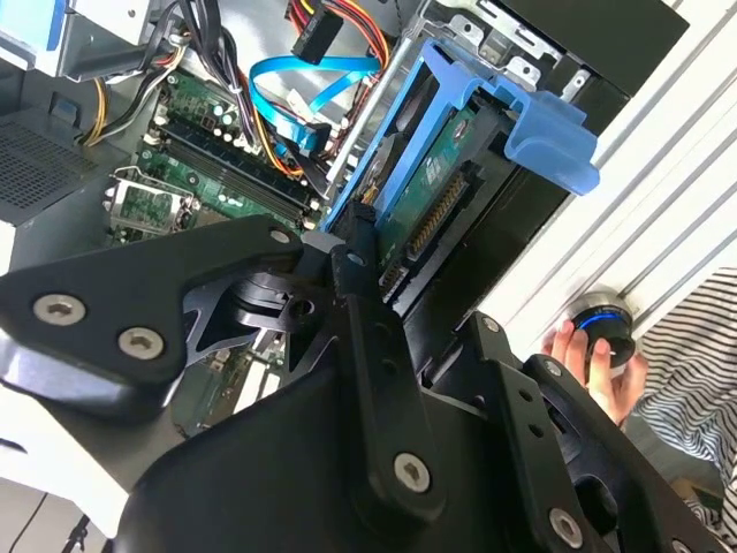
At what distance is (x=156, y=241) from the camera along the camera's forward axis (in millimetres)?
87

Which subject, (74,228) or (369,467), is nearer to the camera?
(369,467)

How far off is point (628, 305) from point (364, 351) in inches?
19.10

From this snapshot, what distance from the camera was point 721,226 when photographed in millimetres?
428

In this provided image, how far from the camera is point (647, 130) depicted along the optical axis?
0.388 m

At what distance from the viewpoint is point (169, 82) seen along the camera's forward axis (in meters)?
0.369

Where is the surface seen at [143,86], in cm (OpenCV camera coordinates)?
(-18.1, -15.2, 36.8)

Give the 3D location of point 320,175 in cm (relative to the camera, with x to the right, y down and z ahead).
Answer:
(-3.3, -7.2, 33.6)

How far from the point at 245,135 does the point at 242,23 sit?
0.314ft

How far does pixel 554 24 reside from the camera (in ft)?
0.654

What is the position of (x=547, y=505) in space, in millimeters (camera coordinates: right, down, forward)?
(28, 35, 69)

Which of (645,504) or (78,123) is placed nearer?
(645,504)

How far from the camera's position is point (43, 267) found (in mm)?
69

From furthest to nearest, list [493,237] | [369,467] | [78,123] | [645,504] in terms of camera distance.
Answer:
[78,123] → [493,237] → [645,504] → [369,467]

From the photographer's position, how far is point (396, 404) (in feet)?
0.240

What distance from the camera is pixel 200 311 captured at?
0.093 m

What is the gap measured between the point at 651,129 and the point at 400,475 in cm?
43.2

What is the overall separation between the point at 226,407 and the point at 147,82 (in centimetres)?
30.0

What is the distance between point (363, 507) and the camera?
0.061 metres

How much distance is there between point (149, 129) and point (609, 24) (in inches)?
13.36

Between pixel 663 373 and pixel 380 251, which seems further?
pixel 663 373

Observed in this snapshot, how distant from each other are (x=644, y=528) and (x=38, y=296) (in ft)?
0.351

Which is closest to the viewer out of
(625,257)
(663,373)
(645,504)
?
(645,504)
